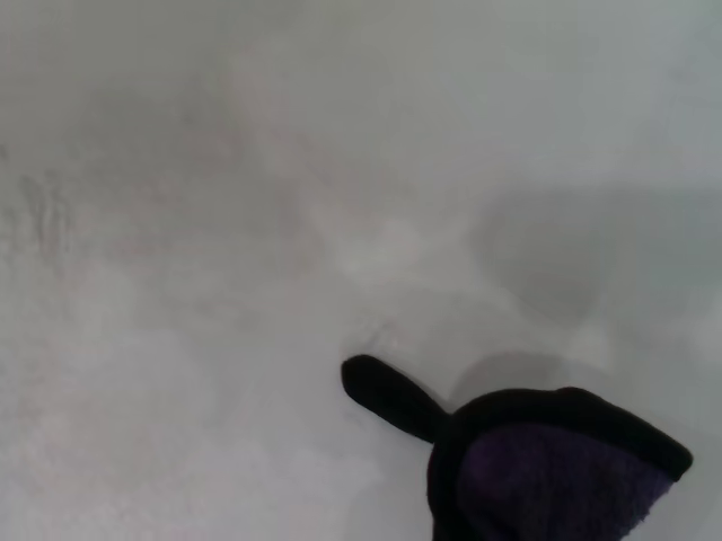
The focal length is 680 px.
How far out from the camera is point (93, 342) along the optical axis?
0.844ft

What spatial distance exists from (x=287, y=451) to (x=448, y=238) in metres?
0.104

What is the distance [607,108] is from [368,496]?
0.613 ft

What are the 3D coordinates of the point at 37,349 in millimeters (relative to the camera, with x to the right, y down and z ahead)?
(-122, 29, 255)

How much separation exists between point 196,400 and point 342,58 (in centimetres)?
14.9

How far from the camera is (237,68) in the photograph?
10.94 inches

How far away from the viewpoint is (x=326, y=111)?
0.914 feet

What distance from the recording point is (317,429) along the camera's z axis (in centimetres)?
26.0

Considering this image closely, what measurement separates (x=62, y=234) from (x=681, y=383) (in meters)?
0.249

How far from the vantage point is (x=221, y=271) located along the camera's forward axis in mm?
266

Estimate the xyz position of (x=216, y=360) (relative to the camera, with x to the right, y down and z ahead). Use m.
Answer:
(-0.058, 0.034, 0.261)

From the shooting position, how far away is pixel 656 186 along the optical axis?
28.8 centimetres

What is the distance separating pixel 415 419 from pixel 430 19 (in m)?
0.165

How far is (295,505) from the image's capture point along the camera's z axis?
0.255 metres

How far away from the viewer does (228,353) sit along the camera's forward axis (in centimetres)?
26.2

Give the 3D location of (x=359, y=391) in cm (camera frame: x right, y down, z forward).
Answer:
(-0.4, 4.6, 26.1)

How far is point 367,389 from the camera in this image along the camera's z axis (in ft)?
0.857

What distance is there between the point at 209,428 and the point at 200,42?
0.153 m
